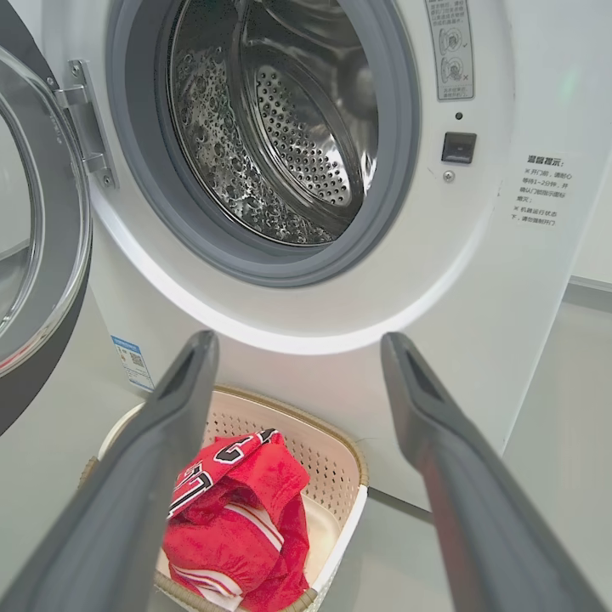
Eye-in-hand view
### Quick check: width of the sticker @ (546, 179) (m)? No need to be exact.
around 0.03m

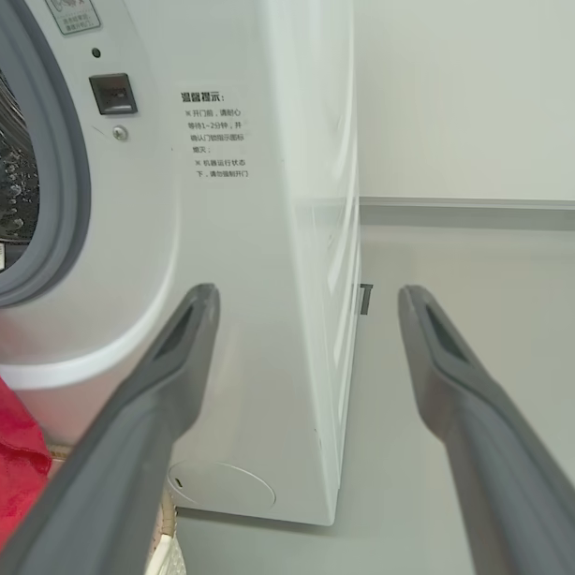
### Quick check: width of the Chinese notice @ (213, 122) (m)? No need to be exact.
around 0.03m

